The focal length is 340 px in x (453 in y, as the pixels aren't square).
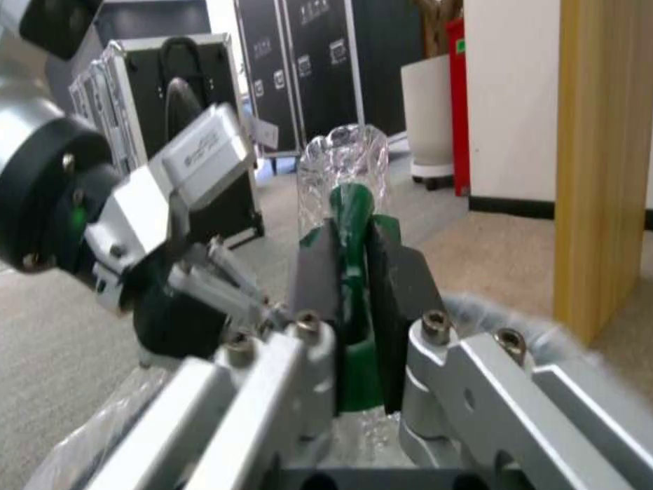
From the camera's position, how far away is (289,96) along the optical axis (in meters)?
2.86

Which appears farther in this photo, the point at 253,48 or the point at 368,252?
the point at 253,48

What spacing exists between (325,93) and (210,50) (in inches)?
47.60

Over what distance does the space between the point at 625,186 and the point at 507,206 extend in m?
0.66

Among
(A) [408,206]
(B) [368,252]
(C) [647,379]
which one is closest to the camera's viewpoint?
(B) [368,252]

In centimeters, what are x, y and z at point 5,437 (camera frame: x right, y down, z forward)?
(-79.6, 35.9, 82.1)

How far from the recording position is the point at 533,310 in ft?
2.57

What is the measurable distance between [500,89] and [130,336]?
1432mm

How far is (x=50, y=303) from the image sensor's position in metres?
1.54

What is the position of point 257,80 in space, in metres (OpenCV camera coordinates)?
(-0.665, -1.173, 3.204)

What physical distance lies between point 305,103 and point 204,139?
8.932 ft

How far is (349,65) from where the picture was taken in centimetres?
229.0

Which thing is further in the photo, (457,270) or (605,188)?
(457,270)

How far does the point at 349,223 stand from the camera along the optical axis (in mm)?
127

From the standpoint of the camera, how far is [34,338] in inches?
50.64

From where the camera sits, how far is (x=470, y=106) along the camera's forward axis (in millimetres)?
1295

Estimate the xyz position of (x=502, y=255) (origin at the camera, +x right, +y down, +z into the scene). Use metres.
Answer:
(0.534, 0.024, 1.034)

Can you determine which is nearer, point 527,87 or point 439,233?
point 527,87

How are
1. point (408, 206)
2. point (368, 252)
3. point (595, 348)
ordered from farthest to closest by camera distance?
point (408, 206), point (595, 348), point (368, 252)

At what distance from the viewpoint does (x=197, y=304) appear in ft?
0.52

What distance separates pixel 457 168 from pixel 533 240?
0.56m

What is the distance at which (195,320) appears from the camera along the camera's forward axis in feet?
0.52

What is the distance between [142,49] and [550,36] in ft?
4.69
